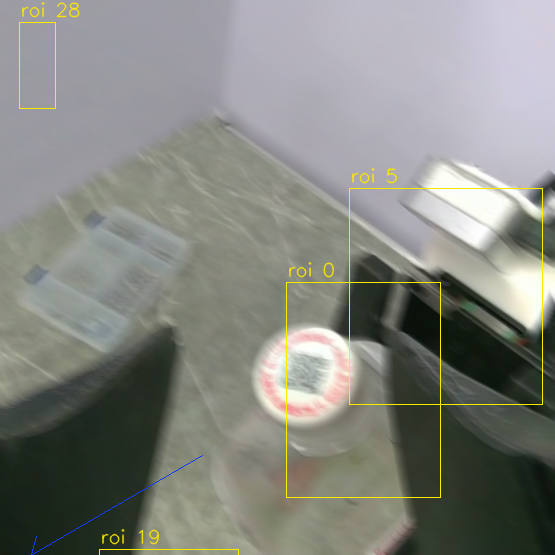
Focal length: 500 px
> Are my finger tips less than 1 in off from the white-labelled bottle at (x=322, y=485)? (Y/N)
N
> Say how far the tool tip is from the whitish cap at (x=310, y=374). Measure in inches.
0.6 in
